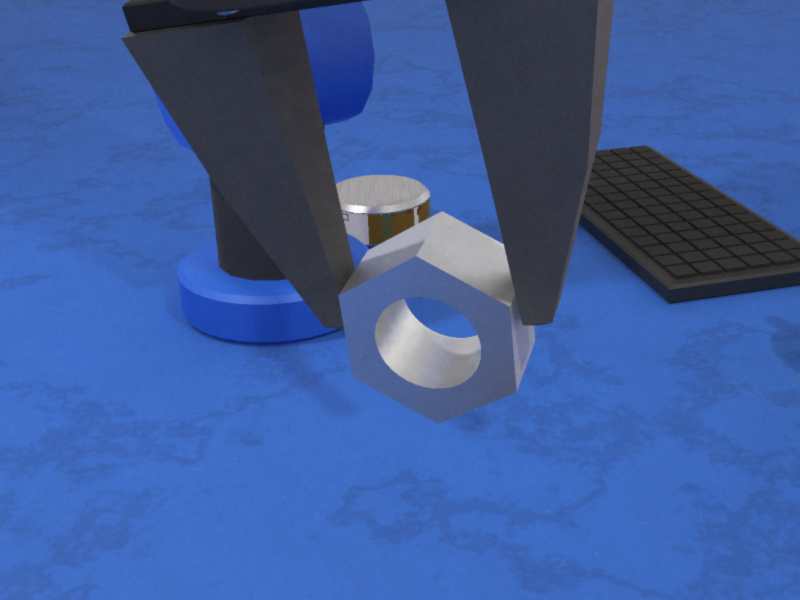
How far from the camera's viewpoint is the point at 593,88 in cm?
19.7

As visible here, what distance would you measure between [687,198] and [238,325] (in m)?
0.397

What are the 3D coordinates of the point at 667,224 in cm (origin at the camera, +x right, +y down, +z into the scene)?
(20.5, -5.8, 83.6)

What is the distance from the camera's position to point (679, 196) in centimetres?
89.2

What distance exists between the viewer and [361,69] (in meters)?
0.682

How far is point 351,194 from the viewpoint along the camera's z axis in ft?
2.846

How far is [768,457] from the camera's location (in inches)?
22.64

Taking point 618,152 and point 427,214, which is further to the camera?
point 618,152

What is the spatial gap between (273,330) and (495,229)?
25.4cm

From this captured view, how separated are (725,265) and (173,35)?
61.3 cm

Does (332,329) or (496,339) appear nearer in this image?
(496,339)

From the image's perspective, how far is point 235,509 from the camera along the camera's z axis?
0.548m

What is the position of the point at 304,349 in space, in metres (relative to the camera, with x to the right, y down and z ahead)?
(-0.062, 0.032, 0.704)

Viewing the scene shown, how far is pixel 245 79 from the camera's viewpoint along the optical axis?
0.215 m

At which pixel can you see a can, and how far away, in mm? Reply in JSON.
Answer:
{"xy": [382, 206], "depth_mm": 841}

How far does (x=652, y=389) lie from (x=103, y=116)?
32.01 inches

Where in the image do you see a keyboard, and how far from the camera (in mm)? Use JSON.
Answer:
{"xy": [683, 229], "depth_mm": 826}

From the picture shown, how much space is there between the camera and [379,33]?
5.304 ft
